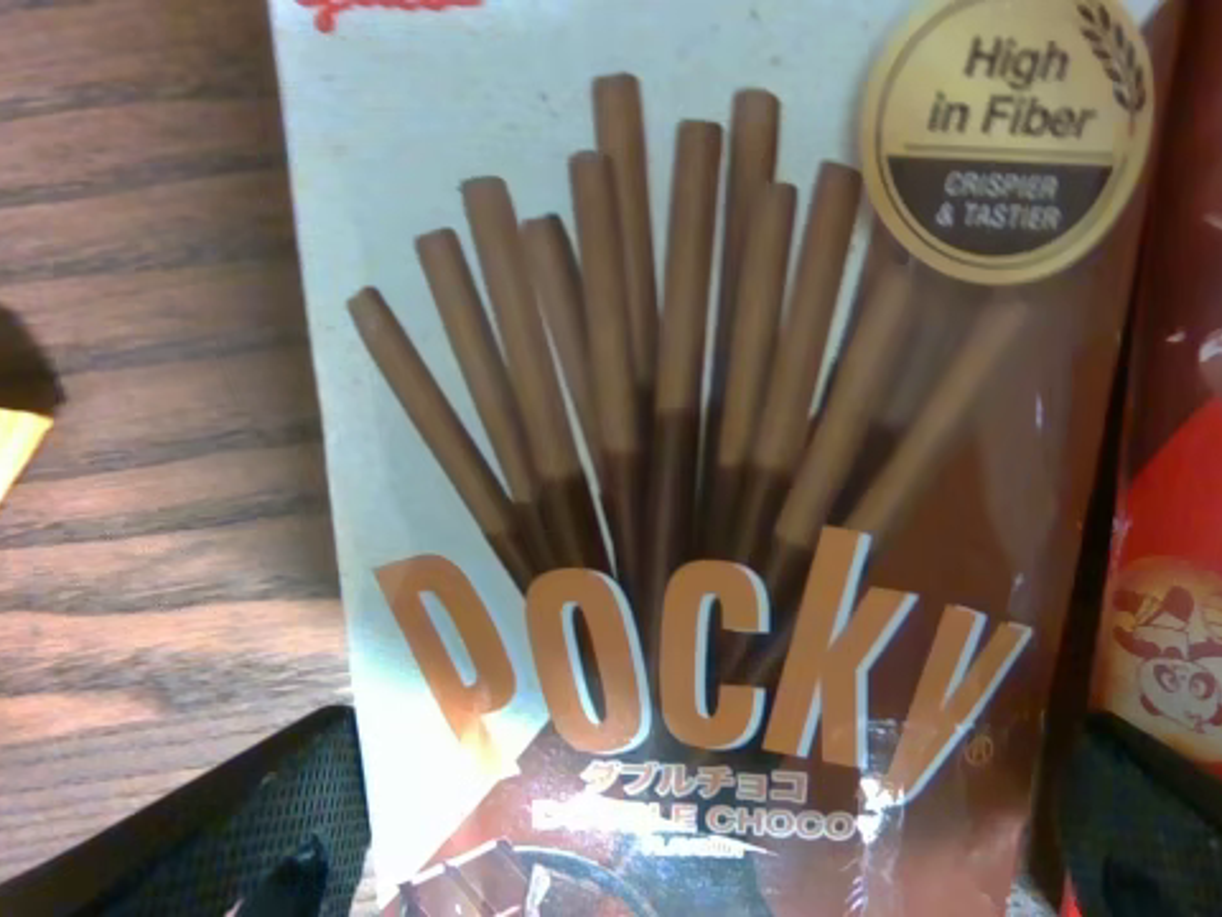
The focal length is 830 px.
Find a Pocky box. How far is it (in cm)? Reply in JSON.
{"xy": [719, 240], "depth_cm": 7.0}
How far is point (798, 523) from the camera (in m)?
0.076
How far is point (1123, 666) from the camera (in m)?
0.086
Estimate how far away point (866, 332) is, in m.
0.072
